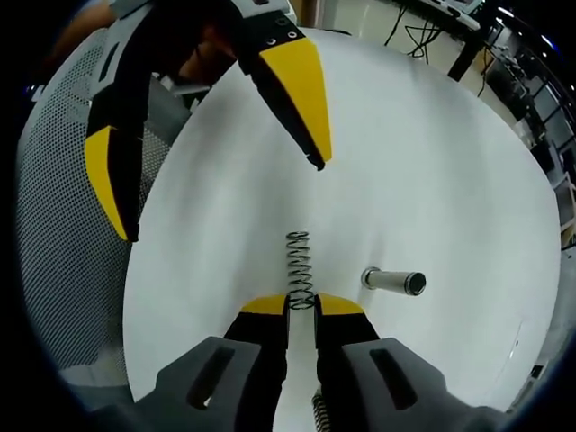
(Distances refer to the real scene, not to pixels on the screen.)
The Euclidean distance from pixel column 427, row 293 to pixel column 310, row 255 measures 10 cm.
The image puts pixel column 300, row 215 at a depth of 13 cm.
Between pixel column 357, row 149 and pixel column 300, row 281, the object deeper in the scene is pixel column 357, row 149.
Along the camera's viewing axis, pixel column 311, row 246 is 13 cm out.
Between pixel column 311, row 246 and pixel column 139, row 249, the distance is 15 cm.
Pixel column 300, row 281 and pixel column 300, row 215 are 5 cm apart.
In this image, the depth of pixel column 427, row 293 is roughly 12 cm.
